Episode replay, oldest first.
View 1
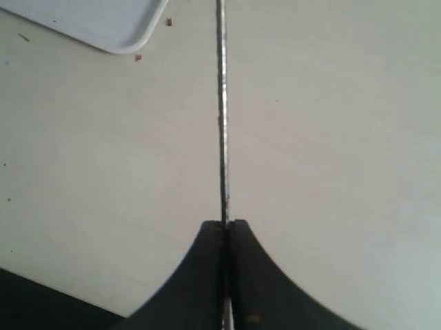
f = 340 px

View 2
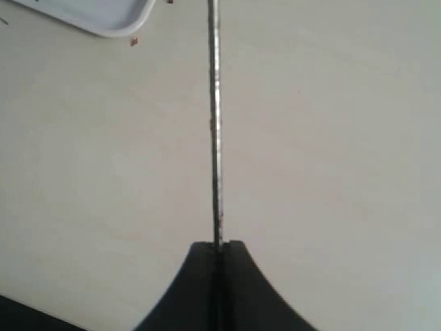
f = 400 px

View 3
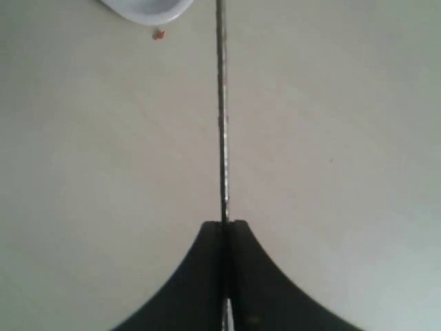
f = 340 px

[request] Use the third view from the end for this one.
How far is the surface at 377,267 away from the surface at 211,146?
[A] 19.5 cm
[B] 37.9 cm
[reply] A
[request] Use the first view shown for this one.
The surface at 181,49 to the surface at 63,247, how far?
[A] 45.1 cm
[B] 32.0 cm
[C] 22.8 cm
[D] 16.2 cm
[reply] C
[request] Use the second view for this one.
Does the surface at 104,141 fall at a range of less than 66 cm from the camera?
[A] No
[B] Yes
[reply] B
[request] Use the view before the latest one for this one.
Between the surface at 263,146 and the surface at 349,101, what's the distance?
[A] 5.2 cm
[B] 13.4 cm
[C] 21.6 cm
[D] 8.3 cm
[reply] D
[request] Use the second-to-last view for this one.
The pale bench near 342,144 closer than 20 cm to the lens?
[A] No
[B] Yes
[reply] A
